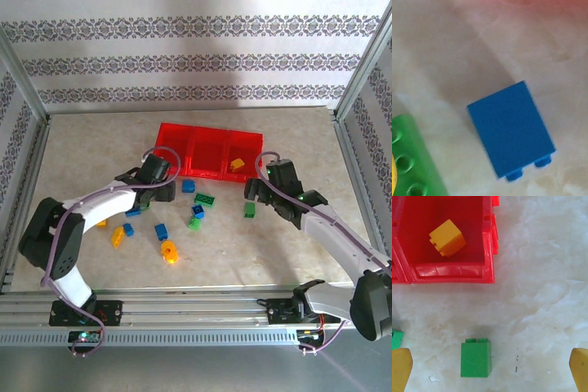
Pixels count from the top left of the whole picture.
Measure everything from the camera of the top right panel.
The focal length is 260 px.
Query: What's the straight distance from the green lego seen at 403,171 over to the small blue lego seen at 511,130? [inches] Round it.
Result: 2 inches.
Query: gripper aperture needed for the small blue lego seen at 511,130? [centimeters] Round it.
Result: 3 centimeters.
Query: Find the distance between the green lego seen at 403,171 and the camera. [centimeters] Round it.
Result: 13 centimeters.
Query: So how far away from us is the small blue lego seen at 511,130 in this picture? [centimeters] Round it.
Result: 13 centimeters.
